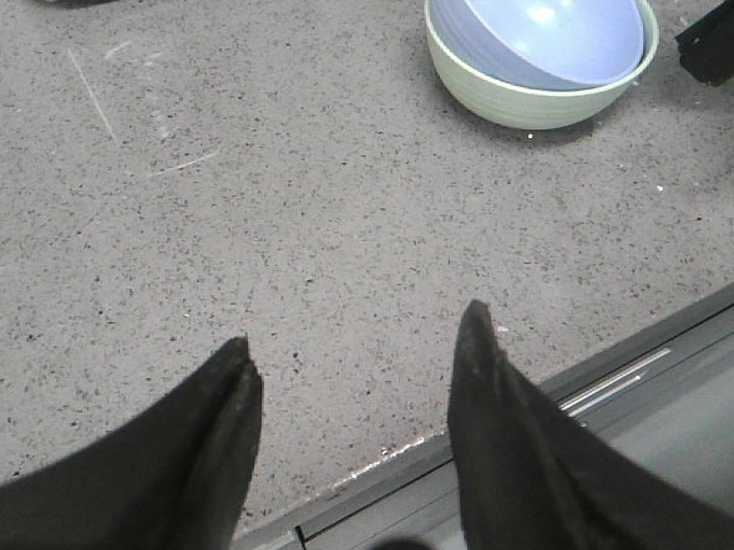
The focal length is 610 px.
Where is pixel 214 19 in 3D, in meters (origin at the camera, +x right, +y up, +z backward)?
(-0.106, 0.178, -0.420)

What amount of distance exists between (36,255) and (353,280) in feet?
0.54

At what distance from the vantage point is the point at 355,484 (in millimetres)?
270

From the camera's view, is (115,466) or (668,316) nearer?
(115,466)

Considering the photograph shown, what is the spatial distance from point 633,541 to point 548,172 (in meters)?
0.32

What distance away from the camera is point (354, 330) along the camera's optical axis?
30.4cm

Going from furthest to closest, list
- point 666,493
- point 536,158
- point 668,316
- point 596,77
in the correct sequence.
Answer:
point 536,158 → point 596,77 → point 668,316 → point 666,493

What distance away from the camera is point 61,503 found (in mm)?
65

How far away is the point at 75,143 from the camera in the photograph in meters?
0.36

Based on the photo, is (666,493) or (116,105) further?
(116,105)

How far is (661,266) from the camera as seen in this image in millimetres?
327

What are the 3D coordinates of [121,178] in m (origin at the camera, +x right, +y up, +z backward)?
(-0.140, 0.055, -0.348)

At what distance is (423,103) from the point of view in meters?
0.38

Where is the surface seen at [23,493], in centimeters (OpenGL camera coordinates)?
(-3.7, -2.3, -6.7)

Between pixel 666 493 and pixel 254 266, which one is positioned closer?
pixel 666 493

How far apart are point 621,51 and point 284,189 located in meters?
0.21

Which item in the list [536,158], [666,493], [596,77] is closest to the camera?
[666,493]

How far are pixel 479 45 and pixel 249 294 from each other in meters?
0.17

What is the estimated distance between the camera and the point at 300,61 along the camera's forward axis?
40.1 cm

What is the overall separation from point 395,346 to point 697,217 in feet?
0.62

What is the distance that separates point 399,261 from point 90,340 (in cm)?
15.7

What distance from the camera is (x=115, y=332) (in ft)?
0.98

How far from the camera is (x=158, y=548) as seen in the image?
2.80 inches
